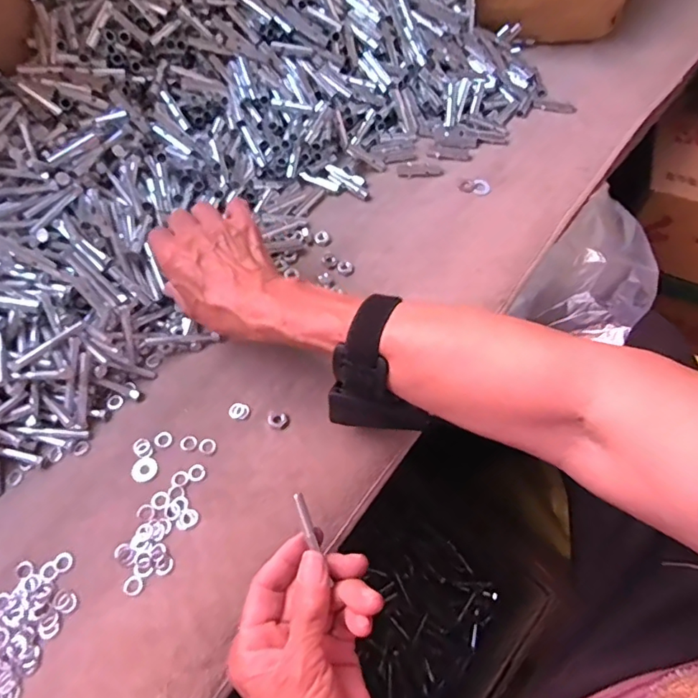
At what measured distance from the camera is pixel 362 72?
0.524 m

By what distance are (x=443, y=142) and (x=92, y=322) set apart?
1.246 feet

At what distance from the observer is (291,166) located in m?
0.496

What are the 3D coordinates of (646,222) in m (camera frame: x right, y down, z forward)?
(0.388, -0.166, 0.660)

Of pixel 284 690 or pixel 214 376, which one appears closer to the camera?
pixel 284 690

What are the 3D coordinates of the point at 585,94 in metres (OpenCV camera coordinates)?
(0.263, -0.284, 0.561)

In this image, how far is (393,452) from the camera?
0.391 m

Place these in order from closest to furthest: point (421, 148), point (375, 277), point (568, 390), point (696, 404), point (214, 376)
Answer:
1. point (696, 404)
2. point (568, 390)
3. point (214, 376)
4. point (375, 277)
5. point (421, 148)

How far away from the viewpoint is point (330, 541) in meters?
0.353

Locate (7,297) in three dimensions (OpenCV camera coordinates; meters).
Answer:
(-0.255, -0.039, 0.378)

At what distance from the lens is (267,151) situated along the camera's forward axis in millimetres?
494

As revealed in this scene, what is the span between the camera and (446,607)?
26.33 inches

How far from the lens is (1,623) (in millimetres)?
321

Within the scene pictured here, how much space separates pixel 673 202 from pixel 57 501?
0.719 metres

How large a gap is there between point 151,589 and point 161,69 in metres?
0.451

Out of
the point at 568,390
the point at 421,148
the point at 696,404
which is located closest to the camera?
the point at 696,404

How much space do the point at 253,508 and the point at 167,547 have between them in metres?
0.062

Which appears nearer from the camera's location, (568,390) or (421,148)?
(568,390)

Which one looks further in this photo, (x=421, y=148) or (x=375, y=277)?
(x=421, y=148)

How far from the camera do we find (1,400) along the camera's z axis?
37.3cm

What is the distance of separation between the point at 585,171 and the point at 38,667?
600mm

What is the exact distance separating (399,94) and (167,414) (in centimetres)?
39.1

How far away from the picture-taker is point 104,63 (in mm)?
468
